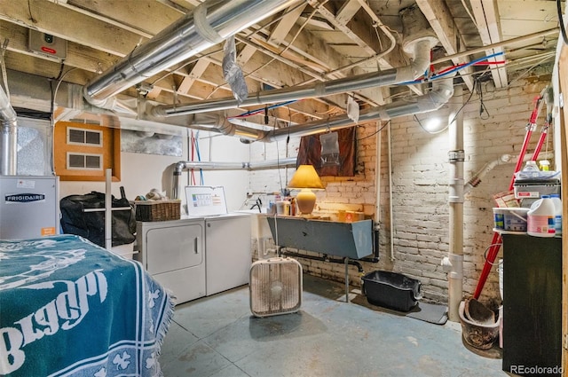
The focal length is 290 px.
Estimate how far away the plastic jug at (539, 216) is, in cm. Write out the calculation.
Endpoints: (542, 196), (542, 237)
Physical size ≈ 26.9 cm
Size in the image = 237 − 196 = 41 px
Distance = focal length × physical size / size in the image = 290 × 26.9 / 41 = 190.3 cm
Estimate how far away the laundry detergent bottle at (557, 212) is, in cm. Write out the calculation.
Endpoints: (555, 194), (560, 235)
Physical size ≈ 27.5 cm
Size in the image = √((560 − 555)² + (235 − 194)²) = 41 px
Distance = focal length × physical size / size in the image = 290 × 27.5 / 41 = 194.5 cm
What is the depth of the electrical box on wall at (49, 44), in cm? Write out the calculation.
Endpoints: (28, 39), (67, 50)
Physical size ≈ 28.4 cm
Size in the image = √((67 − 28)² + (50 − 39)²) = 41 px
Distance = focal length × physical size / size in the image = 290 × 28.4 / 41 = 200.9 cm
